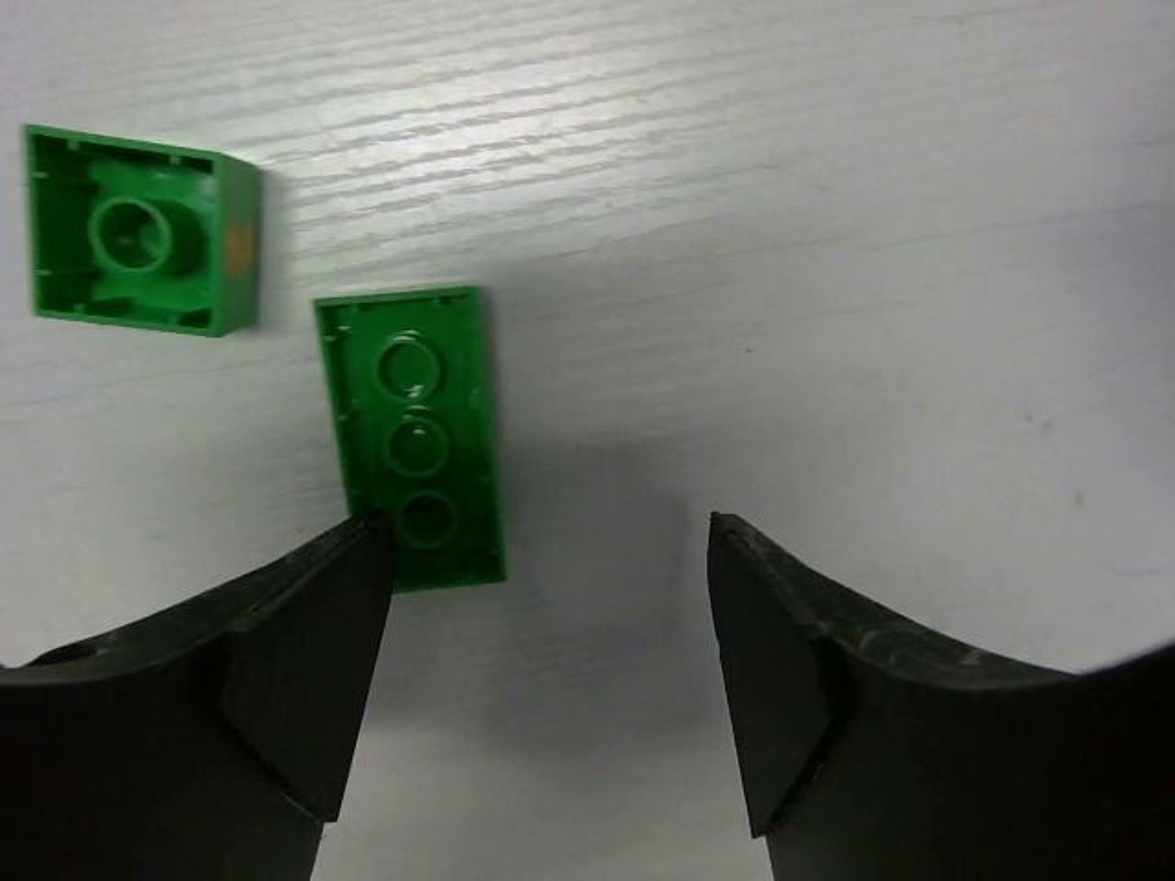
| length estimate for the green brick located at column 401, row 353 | 2.5in |
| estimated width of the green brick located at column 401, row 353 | 1.2in |
